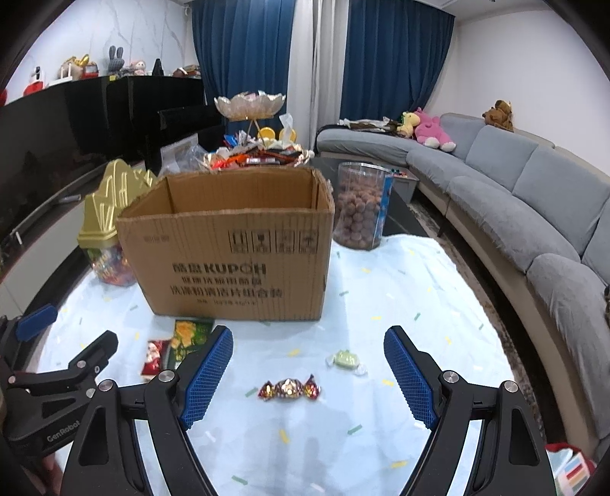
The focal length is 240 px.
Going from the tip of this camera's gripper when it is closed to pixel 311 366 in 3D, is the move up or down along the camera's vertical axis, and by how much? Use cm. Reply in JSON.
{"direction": "down", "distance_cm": 7.8}

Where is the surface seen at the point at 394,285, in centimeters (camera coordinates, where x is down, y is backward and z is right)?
(3.5, -35.0, 13.4)

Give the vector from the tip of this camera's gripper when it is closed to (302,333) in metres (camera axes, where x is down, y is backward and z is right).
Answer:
(0.050, -0.148, -0.008)

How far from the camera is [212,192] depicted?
12.59 inches

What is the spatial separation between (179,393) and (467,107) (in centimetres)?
301.5

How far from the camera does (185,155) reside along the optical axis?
1.756 ft

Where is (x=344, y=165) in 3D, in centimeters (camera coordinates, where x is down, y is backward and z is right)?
(-17.8, -40.1, 6.5)

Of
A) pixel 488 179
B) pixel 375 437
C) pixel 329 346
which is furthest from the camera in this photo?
pixel 488 179

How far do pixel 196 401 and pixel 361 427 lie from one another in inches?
7.31

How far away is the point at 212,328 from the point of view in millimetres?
272

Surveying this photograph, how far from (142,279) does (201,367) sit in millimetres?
220

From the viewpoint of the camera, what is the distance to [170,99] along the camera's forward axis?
1.519 meters

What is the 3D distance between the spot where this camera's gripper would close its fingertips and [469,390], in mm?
90

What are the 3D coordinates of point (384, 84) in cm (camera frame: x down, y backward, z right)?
(-199.2, -196.6, 84.2)

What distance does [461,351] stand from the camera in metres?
0.249

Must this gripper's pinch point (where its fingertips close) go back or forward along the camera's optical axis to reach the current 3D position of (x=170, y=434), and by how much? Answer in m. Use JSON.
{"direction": "back", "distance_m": 0.084}

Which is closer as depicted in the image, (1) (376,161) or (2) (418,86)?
(1) (376,161)

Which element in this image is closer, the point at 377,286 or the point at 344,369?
the point at 344,369

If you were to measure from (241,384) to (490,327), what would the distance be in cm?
35.9

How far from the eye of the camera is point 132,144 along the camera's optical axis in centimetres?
125.7

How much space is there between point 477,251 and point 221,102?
1170mm

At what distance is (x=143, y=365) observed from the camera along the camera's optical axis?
0.655ft

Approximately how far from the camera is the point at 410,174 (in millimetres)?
1618

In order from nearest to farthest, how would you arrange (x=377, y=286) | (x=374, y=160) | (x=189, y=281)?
(x=189, y=281) < (x=377, y=286) < (x=374, y=160)

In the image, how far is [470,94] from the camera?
5.224ft

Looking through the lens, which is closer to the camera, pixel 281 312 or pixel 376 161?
pixel 281 312

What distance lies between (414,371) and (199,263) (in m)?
0.213
